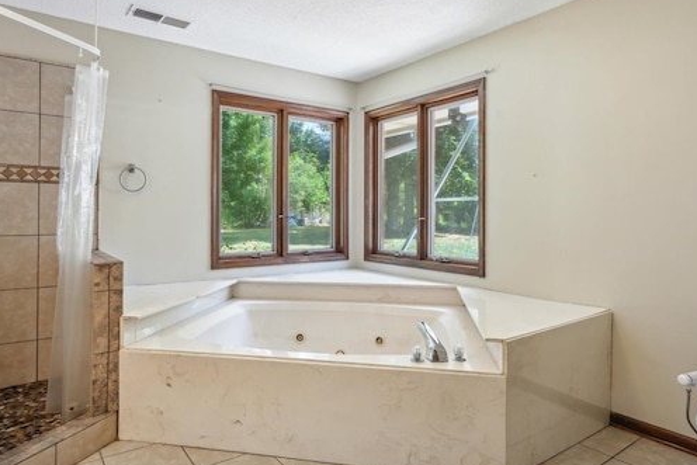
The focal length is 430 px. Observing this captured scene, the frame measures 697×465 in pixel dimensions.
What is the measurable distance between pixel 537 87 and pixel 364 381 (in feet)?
6.47

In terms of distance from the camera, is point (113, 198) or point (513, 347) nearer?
point (513, 347)

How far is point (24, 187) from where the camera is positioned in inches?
94.2

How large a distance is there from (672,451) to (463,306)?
1.17 m

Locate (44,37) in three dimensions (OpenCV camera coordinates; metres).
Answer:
(-1.79, -1.15, 2.42)

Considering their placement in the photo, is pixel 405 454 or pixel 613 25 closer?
pixel 405 454

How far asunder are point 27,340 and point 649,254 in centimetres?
335

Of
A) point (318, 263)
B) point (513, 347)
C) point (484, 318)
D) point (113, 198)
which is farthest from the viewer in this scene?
point (318, 263)

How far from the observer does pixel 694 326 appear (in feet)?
6.69

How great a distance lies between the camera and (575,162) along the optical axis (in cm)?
244

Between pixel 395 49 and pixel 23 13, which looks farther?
pixel 395 49

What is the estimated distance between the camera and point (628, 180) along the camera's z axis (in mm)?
2226

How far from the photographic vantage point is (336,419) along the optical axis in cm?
191

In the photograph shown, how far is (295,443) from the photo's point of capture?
1939 millimetres

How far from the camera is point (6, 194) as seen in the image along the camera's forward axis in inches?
92.2

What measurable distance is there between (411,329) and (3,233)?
2.44 meters

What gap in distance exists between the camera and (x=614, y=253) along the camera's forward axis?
2.30m

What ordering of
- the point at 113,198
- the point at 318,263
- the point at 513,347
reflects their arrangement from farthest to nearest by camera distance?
the point at 318,263 → the point at 113,198 → the point at 513,347

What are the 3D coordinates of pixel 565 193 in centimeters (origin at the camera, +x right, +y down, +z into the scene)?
(123, -23, 249)

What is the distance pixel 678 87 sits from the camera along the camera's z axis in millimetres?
2039

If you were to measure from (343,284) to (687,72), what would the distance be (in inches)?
86.0

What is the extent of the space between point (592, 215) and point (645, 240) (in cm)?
28

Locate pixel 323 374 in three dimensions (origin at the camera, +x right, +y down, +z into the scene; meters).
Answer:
(-0.11, 0.61, 1.90)
